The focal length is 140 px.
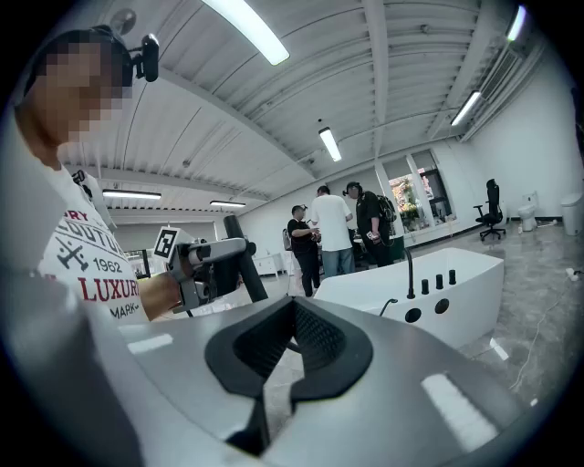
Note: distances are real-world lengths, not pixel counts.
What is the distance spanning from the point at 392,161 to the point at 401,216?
1588mm

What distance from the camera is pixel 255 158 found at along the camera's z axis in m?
2.573

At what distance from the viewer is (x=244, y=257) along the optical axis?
228 millimetres

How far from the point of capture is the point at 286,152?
2.452 m

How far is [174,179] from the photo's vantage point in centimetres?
215.3

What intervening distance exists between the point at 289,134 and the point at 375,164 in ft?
8.909

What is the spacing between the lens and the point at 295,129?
6.665ft

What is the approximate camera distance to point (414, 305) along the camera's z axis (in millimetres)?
584

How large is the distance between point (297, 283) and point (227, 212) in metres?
4.025

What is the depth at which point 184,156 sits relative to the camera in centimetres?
178.2

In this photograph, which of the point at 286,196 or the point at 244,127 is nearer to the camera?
the point at 244,127

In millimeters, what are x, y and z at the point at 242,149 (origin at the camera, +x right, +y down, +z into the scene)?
(-960, -1459, 2178)

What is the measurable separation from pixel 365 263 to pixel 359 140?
2.941m

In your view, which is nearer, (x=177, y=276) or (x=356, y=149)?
(x=177, y=276)

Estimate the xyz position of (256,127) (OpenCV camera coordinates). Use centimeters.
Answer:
(-57.2, -152.0, 171.5)

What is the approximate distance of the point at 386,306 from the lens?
2.141 feet

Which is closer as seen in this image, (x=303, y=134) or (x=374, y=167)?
(x=303, y=134)
